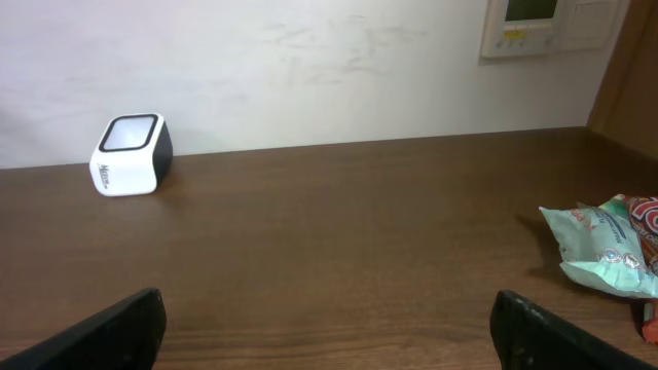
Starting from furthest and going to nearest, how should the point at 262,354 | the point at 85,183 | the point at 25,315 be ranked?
the point at 85,183, the point at 25,315, the point at 262,354

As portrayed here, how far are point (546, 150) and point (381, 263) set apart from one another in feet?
1.374

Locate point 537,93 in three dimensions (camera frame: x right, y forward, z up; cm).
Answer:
(39.6, 62.0, 17.0)

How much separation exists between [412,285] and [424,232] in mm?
87

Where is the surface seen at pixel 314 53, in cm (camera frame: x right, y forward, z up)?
(-2.0, 55.2, 21.5)

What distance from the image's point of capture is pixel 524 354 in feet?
0.262

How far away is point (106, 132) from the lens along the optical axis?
1.686 feet

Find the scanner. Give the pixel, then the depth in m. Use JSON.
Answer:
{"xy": [131, 154], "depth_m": 0.478}

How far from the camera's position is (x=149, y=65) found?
53.9 centimetres

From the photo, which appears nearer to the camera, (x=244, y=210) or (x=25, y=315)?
(x=25, y=315)

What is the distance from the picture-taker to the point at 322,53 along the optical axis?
553 millimetres

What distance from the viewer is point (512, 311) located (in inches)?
3.33

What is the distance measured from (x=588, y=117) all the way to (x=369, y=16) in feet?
1.595

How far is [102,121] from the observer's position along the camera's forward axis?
1.895 feet

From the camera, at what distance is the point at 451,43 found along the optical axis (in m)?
0.562

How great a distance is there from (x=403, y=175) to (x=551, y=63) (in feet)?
1.167

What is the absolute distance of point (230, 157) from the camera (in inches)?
23.93

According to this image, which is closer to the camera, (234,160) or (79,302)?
(79,302)
